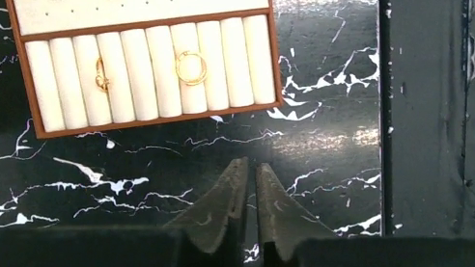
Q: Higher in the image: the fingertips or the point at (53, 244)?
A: The fingertips.
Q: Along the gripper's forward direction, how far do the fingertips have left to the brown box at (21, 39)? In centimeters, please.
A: Approx. 9.8 centimetres.
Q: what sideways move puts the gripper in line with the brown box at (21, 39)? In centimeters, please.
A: Left by 13.8 centimetres.
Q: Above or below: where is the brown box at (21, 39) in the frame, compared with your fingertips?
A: Above.
